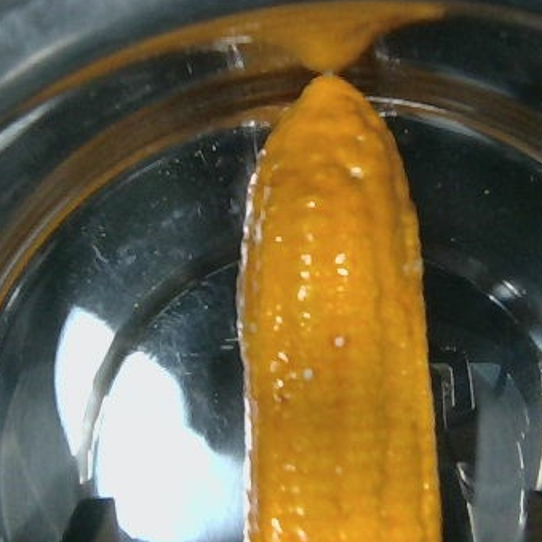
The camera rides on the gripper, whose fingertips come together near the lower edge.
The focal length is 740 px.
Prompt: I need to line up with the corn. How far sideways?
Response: right by 0.4 centimetres

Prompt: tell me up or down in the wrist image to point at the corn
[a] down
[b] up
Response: b

